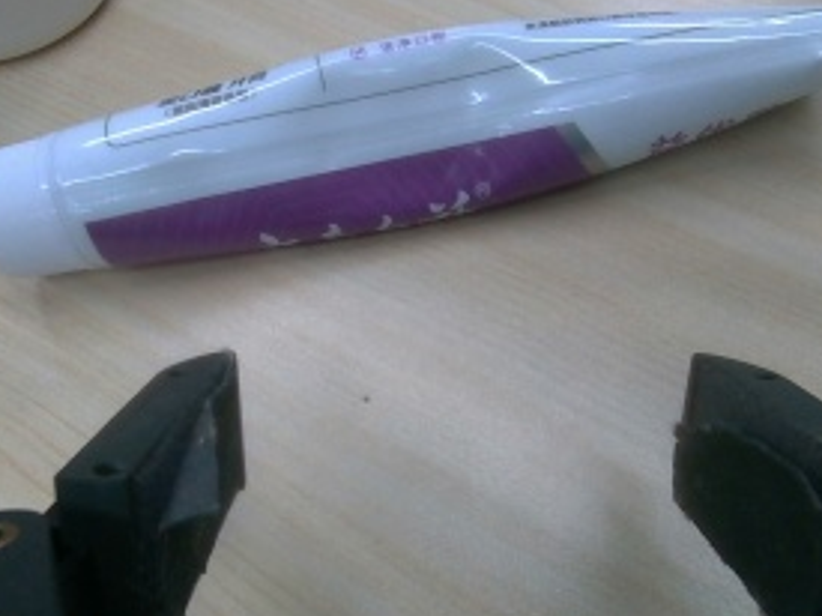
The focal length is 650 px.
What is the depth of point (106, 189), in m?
0.13
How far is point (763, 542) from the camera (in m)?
0.07
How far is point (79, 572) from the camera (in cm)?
6.5
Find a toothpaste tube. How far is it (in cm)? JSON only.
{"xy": [411, 130], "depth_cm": 13.3}
